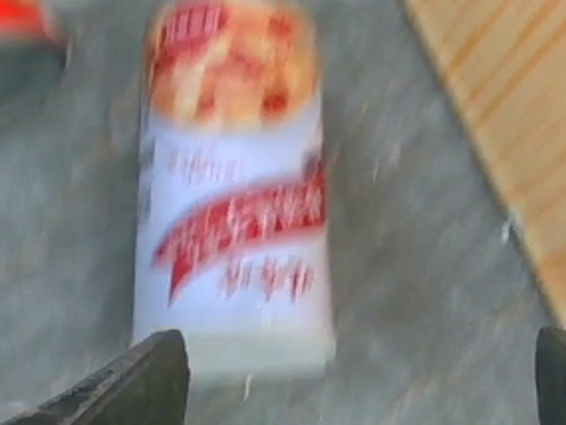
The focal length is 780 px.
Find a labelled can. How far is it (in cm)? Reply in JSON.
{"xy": [231, 237], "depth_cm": 24.1}
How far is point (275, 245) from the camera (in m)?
0.244
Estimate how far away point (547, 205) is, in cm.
30.8
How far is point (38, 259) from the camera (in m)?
0.277
